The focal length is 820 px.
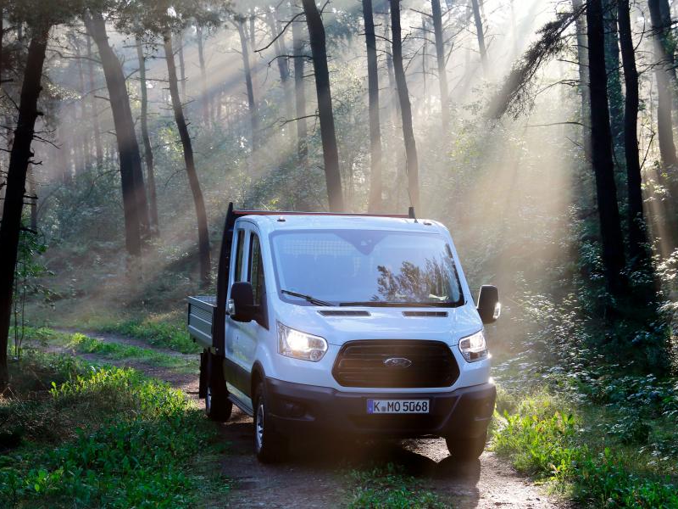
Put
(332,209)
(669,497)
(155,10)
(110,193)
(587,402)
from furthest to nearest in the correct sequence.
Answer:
(110,193) > (332,209) > (155,10) > (587,402) > (669,497)

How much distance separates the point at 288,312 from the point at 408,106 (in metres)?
18.5

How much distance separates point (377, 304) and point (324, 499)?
204 centimetres

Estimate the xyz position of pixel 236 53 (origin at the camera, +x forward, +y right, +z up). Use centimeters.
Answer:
(6786, -850, 1654)

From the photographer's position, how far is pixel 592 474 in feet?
22.4

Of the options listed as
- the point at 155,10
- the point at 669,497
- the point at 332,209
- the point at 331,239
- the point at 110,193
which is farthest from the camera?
the point at 110,193

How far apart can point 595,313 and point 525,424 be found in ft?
26.2

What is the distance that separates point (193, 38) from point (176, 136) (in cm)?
1514

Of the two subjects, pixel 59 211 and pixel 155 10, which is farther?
pixel 59 211

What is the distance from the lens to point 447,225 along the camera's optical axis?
3051 cm

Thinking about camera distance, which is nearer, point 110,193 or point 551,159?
point 551,159

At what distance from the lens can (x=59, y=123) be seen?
68.1 feet

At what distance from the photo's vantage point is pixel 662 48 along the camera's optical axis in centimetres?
2189

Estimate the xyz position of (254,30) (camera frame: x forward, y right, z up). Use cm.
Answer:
(5595, -574, 1526)

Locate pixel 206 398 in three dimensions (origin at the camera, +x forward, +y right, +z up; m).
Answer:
(11.09, -1.79, -1.94)

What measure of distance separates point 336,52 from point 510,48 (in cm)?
1672

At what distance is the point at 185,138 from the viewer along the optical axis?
31403 mm

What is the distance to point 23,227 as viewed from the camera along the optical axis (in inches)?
525

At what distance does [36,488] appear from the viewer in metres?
6.50

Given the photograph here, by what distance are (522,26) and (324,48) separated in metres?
39.1

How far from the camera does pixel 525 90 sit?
1655 cm

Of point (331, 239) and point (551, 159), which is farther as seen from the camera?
point (551, 159)

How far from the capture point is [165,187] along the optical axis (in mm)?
50041
